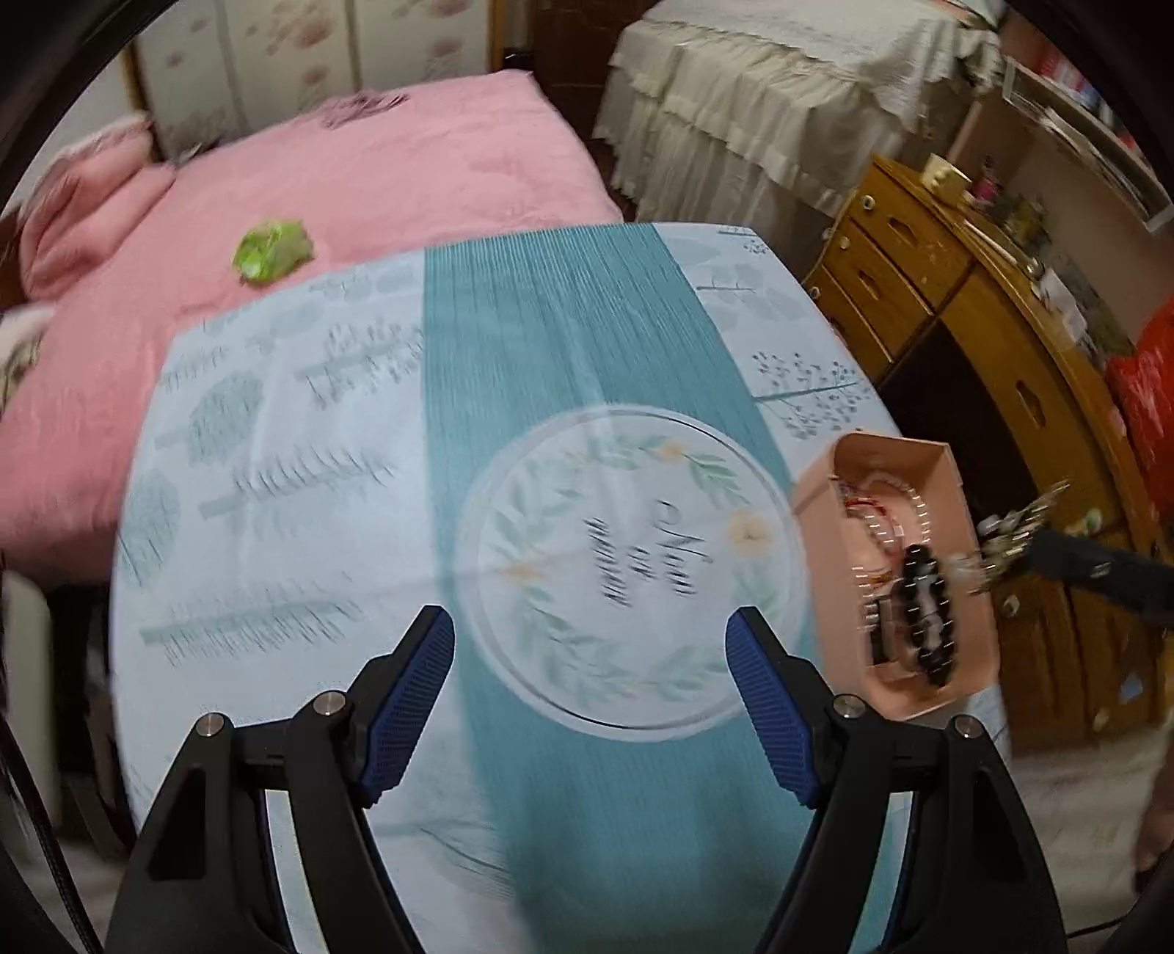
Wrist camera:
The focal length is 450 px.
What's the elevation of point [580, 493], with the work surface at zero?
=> 0 millimetres
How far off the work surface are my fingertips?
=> 104 millimetres
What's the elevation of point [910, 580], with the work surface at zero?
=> 28 millimetres
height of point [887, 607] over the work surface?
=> 23 millimetres
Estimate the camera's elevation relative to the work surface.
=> 236 millimetres
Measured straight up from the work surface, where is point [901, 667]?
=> 20 millimetres
